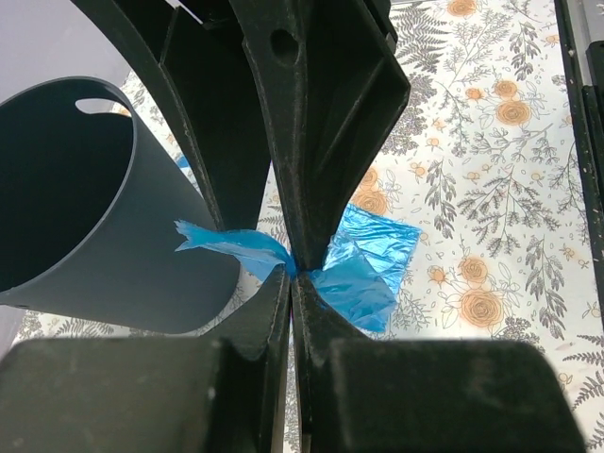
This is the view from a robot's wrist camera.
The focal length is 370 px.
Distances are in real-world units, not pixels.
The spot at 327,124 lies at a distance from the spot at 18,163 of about 13.7 inches.
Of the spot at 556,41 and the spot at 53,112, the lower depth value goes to the spot at 53,112.
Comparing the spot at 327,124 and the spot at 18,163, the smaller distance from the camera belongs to the spot at 327,124.
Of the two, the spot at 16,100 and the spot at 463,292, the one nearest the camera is the spot at 16,100.
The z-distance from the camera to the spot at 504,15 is 21.2 inches.
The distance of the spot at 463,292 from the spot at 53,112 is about 17.4 inches.
